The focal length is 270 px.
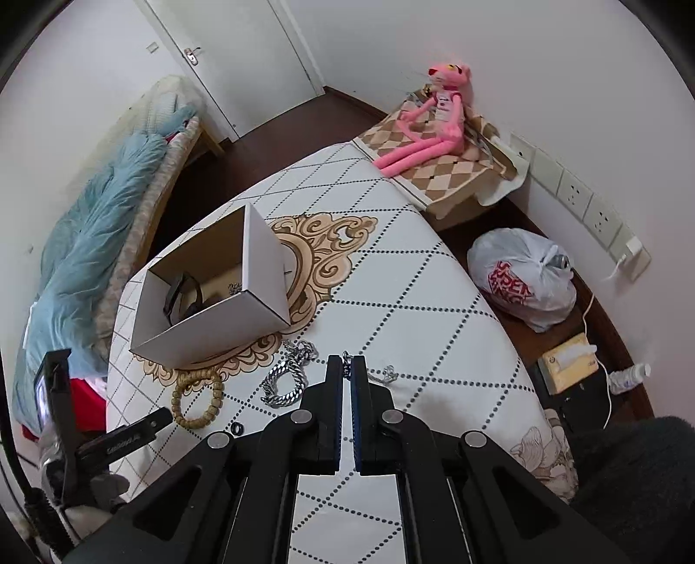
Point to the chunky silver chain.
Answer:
[287, 378]

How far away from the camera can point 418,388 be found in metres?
0.188

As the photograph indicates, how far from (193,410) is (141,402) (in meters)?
0.129

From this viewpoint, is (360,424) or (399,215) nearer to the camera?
(360,424)

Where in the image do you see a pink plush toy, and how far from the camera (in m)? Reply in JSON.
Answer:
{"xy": [450, 133], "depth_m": 0.523}

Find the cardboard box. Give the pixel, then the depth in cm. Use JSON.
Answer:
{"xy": [209, 321], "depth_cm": 21.5}

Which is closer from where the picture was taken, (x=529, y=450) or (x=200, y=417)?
(x=529, y=450)

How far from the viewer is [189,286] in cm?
33.2

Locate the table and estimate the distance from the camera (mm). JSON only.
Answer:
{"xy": [434, 304], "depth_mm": 217}

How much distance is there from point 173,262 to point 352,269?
0.233m

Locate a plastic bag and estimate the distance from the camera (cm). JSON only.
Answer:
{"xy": [521, 278], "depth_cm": 45.6}

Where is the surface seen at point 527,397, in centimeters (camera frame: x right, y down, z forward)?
(13.4, 7.6, 15.4)

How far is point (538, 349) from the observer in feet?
1.712

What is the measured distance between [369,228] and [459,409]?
0.200 m

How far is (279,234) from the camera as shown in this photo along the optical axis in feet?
1.084

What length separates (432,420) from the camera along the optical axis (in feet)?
0.567

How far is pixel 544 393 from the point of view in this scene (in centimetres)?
45.5

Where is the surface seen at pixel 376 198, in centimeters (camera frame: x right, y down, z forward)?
(3.7, -11.5, 30.4)

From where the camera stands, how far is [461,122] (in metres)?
0.525

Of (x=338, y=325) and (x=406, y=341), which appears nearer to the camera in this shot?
(x=406, y=341)

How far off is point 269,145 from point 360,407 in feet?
6.497

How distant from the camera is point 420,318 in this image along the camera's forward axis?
216 mm
